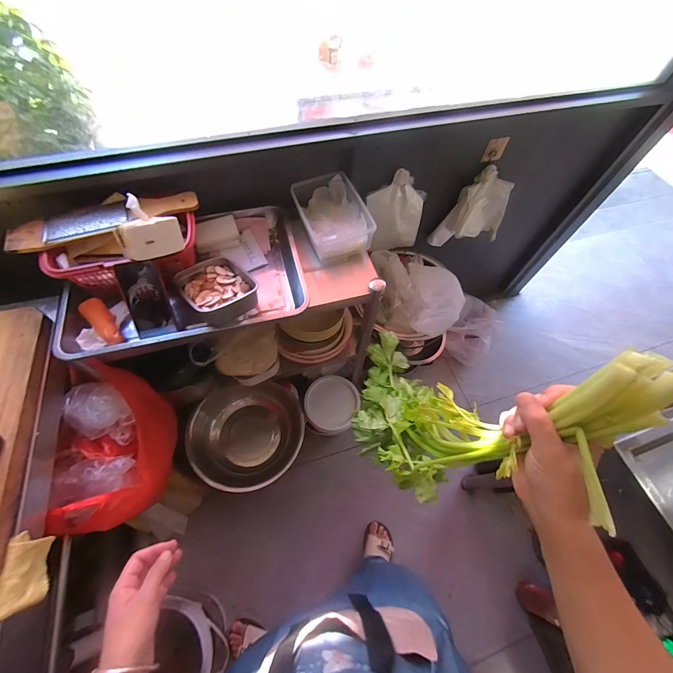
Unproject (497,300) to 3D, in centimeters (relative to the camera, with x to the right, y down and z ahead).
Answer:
(84.9, -19.0, 163.8)

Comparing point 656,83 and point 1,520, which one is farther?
point 656,83

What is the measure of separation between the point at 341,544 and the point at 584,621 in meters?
1.082

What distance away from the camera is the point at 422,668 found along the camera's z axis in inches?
14.06

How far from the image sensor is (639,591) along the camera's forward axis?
0.622 meters

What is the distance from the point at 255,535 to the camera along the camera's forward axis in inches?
45.39

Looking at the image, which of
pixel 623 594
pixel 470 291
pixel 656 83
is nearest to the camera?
pixel 623 594

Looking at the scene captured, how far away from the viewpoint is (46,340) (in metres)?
0.620

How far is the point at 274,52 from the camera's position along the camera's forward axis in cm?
196.2

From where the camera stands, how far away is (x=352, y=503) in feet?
3.977

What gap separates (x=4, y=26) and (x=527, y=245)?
2.131 metres

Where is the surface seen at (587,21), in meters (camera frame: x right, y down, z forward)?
(0.828, -1.041, 1.026)

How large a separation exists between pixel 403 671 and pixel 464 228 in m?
1.059

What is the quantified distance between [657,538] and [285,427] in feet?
2.972

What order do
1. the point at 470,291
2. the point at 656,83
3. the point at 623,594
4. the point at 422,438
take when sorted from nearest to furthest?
the point at 623,594
the point at 422,438
the point at 656,83
the point at 470,291

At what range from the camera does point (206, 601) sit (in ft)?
3.372

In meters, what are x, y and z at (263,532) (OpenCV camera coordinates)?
(-0.275, 0.732, 1.164)

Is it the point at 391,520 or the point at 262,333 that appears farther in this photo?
the point at 391,520

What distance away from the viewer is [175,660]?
762 millimetres

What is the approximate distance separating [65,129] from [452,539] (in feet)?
6.902

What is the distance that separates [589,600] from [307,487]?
1.107 metres

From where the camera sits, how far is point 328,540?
1.176m
